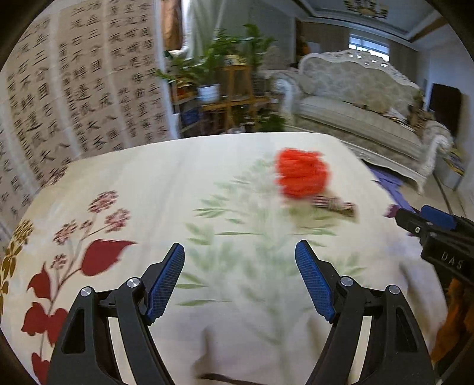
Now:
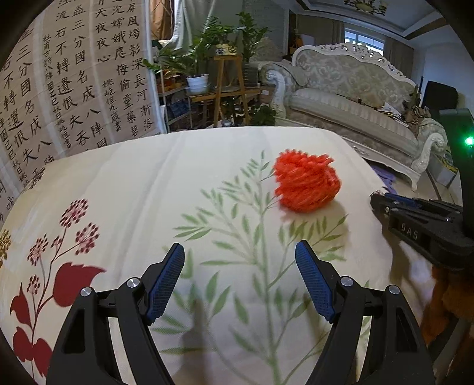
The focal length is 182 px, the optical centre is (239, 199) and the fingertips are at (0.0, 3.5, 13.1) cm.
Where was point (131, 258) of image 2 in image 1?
[158, 236]
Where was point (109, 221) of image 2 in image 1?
[138, 207]
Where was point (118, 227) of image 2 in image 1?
[145, 212]
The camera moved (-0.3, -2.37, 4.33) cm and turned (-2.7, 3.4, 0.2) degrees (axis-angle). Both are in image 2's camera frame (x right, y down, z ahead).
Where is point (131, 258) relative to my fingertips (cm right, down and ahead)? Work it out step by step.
In image 1: (158, 236)
Lens distortion: too large to triangulate
Estimated depth ≈ 13.8 cm
Right of the camera ≈ -9.7 cm
Down from the camera ≈ 5.3 cm
Offset = (right, down, depth) - fingertips = (-9.7, 5.3, 13.8) - (0.0, 3.5, 13.1) = (-9.7, 1.8, 0.7) cm
Would the fingertips close on that exact spot? no
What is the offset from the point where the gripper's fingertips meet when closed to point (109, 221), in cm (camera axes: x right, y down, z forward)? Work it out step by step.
In image 1: (138, 207)
Lens distortion: too large to triangulate
Estimated depth ≈ 16.7 cm
Right of the camera ≈ -14.7 cm
Down from the camera ≈ 2.5 cm
Offset = (right, down, depth) - fingertips = (-14.7, 2.5, 16.7) - (0.0, 3.5, 13.1) = (-14.7, -1.0, 3.6) cm
Would the fingertips close on that exact spot? no
